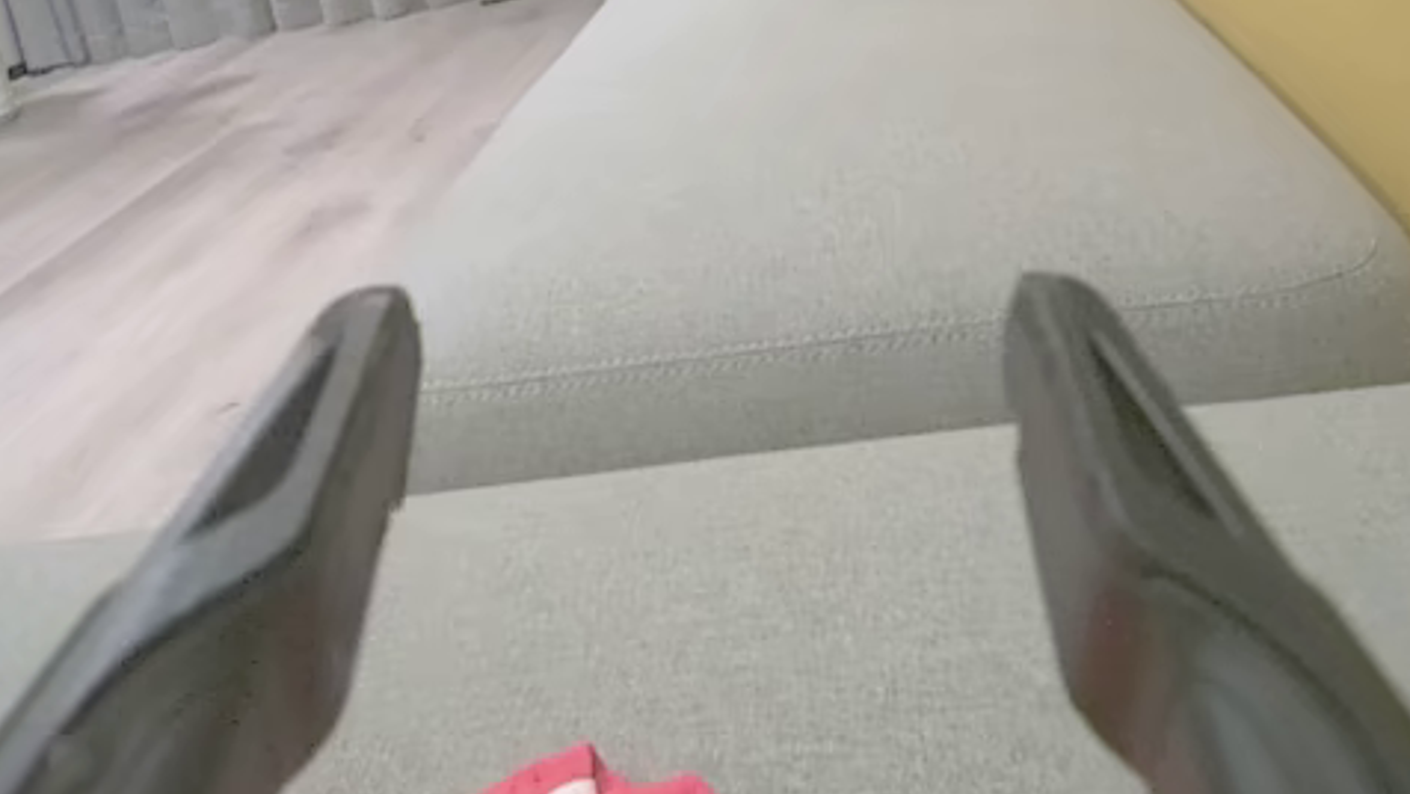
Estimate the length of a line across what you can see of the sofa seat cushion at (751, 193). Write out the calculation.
Real size ≈ 50.6 cm
Opposite edges: (421, 231), (1307, 131)
Size in pixels = √((1307 − 421)² + (231 − 131)²) = 892 px
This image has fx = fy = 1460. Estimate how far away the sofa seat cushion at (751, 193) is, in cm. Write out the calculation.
Distance from the camera = focal length × real size ÷ size in pixels = 1460 × 50.6 ÷ 892 = 82.8 cm
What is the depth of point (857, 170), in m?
0.788
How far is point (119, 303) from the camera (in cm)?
201.5
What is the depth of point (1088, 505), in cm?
8.6
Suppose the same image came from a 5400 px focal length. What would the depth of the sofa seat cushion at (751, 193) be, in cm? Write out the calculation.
Distance from the camera = focal length × real size ÷ size in pixels = 5400 × 50.6 ÷ 892 = 306.3 cm
